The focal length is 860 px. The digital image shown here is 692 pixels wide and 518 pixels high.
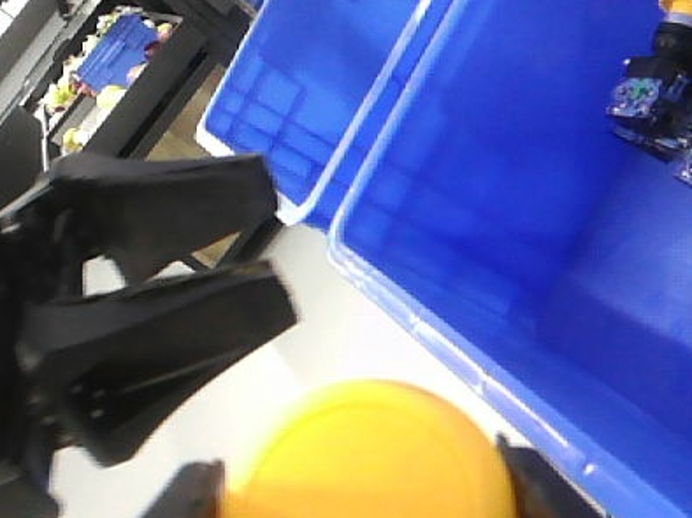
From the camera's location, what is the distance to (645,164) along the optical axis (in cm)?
55.7

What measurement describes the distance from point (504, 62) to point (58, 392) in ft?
1.20

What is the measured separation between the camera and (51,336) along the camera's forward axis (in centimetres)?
24.3

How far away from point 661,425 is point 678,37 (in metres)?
0.22

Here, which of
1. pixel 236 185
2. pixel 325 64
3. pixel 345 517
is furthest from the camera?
pixel 325 64

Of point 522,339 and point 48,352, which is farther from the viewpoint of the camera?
point 522,339

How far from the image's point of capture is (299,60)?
1.00 metres

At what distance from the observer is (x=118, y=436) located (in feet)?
0.85

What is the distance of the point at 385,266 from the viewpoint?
52.4cm

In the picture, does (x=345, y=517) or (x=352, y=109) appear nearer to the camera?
(x=345, y=517)

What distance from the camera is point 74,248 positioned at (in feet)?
0.99

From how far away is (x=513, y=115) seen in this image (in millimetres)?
535

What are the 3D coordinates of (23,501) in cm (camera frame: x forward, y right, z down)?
(22.6, -8.5, 6.4)

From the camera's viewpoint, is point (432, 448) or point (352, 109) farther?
point (352, 109)

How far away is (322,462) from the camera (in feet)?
0.35

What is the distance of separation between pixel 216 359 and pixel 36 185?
4.31 inches

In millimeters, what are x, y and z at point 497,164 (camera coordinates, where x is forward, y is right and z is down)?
(541, 95, -59)

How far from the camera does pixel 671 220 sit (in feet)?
1.71

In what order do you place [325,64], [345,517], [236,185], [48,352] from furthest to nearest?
1. [325,64]
2. [236,185]
3. [48,352]
4. [345,517]

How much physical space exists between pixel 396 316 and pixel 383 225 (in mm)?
119

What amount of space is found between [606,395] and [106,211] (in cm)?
31.5

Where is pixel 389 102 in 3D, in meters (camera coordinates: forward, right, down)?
(0.579, 0.029, -0.104)

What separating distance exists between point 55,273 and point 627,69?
0.36 metres
